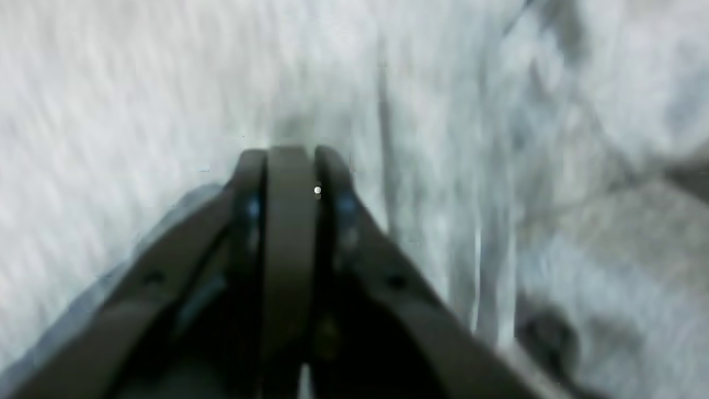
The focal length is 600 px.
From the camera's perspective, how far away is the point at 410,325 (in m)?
0.077

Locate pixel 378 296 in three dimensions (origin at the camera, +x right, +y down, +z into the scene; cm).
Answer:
(0.3, 1.3, 8.2)

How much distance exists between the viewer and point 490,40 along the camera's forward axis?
0.553ft

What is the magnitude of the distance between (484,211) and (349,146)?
1.67 inches

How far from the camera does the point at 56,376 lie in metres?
0.064

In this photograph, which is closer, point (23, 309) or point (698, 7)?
point (23, 309)

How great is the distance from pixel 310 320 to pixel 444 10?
100 mm

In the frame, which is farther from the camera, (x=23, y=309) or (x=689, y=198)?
(x=689, y=198)

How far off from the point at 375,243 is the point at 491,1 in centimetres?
10.2

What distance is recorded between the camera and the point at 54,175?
0.114m

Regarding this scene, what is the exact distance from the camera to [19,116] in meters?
0.112

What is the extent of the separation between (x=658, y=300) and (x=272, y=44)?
0.138 meters

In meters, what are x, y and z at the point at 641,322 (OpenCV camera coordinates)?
(0.083, 0.037, 0.183)

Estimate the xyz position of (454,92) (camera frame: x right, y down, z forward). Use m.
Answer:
(0.025, -0.028, 0.161)

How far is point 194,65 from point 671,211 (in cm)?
15.2

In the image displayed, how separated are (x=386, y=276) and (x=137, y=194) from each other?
2.45 inches

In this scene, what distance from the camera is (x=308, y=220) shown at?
3.79 inches

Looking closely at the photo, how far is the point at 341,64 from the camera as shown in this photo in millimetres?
146

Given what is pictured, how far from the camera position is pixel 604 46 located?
0.584 ft

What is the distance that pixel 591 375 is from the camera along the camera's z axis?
0.174 meters
